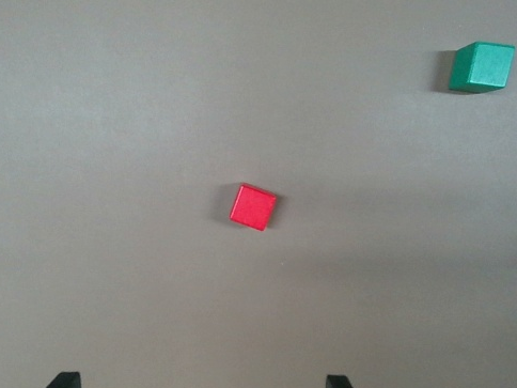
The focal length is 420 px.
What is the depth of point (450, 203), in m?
0.59
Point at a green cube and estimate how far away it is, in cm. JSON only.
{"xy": [481, 67], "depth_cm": 50.7}
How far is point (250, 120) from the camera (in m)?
0.58
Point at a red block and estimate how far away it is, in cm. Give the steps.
Location: (253, 204)
Edge pixels: (235, 201), (271, 213)
Apparent span = √((271 − 235)² + (213 − 201)²) = 38 px
Physical span ≈ 5.0 cm
Depth = focal length × physical span ÷ apparent span = 420 × 5.0 ÷ 38 = 55.3 cm
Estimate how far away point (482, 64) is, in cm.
50.6
